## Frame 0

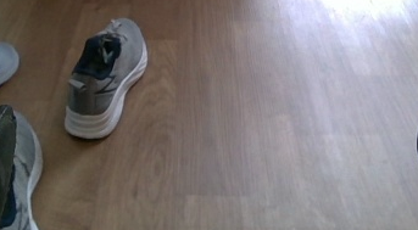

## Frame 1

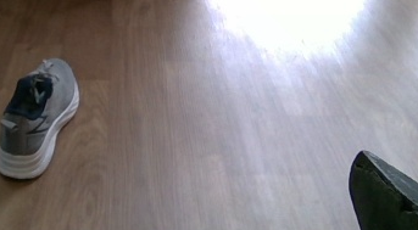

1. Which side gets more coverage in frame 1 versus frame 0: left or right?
right
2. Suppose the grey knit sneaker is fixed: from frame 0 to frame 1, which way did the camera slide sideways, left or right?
right
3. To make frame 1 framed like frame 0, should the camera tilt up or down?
down
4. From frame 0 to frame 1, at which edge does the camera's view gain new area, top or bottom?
top
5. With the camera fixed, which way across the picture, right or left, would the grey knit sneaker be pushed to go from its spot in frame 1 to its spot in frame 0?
right
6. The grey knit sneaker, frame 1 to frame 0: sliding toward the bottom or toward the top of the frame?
toward the top
